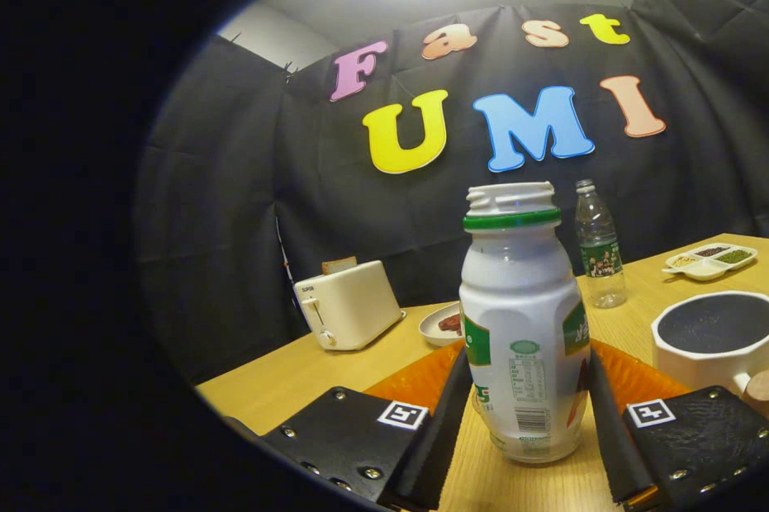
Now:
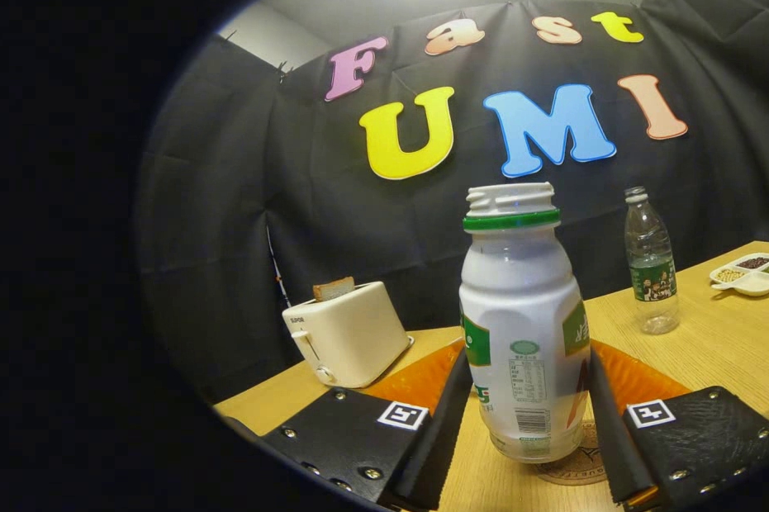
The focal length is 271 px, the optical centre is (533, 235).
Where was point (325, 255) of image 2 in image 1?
[330, 241]
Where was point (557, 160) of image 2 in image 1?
[539, 157]
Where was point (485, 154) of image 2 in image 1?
[474, 151]
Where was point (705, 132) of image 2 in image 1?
[684, 129]
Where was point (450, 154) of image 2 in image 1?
[443, 151]
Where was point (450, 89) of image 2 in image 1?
[444, 92]
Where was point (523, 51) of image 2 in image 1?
[512, 55]
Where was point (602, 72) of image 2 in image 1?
[586, 74]
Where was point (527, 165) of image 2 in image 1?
[511, 161]
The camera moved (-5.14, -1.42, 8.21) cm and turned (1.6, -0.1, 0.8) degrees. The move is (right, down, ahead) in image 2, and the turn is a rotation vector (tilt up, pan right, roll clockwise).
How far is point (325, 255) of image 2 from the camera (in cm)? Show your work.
Same point in image 1: (330, 241)
Lens distortion: too large to triangulate
Depth by eye ≈ 59.0 cm
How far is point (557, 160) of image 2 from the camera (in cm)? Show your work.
Same point in image 1: (539, 157)
Lens distortion: too large to triangulate
Depth by eye ≈ 70.3 cm
